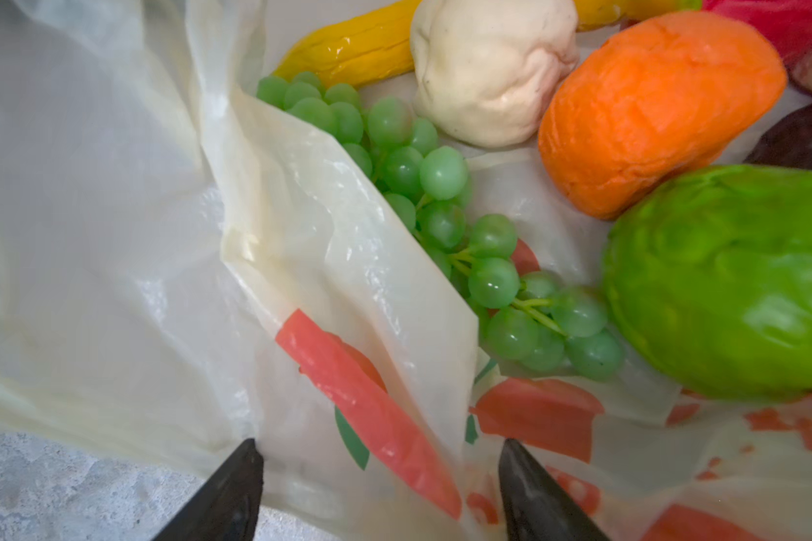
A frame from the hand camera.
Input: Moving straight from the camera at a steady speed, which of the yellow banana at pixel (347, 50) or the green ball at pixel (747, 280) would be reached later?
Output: The yellow banana
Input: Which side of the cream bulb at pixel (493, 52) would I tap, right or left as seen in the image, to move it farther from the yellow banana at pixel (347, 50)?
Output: Left
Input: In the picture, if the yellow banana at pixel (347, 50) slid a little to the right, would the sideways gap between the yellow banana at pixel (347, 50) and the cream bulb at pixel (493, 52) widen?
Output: No
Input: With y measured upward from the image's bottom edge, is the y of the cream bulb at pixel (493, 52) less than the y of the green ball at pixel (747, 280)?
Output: No
